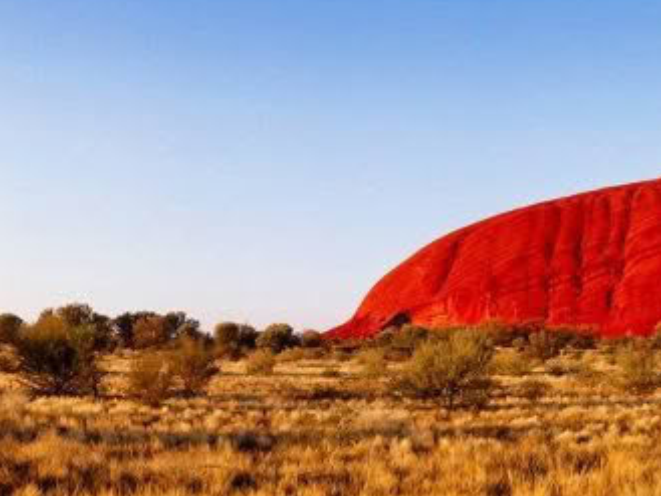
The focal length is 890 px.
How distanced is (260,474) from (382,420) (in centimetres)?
662

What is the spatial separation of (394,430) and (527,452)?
3.76 meters

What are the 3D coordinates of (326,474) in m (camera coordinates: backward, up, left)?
(-9.53, -2.35, -0.01)

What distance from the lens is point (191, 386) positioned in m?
23.4

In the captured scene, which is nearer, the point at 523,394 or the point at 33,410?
the point at 33,410

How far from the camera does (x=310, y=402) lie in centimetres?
2093

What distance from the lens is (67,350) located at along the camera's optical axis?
23.6m

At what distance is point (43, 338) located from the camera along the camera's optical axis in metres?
23.5

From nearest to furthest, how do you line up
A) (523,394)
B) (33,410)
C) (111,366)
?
(33,410)
(523,394)
(111,366)

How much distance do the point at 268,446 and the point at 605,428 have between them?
548 centimetres

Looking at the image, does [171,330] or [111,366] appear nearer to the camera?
[111,366]

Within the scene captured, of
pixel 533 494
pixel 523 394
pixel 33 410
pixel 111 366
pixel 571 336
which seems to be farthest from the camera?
pixel 571 336

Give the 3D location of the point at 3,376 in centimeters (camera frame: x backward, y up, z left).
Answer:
(-2952, -381, 894)

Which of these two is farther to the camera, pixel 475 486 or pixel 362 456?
pixel 362 456

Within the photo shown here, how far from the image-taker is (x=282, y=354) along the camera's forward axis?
4423cm

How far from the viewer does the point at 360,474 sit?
940 centimetres

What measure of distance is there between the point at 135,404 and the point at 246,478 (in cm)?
1121

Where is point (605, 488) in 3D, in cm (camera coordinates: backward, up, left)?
(-788, -224, -252)

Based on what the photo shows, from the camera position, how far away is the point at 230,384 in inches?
1067

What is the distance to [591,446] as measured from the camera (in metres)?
11.3

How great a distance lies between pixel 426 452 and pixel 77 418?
742 centimetres

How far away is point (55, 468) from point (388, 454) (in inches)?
137

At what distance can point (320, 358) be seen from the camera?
4339cm
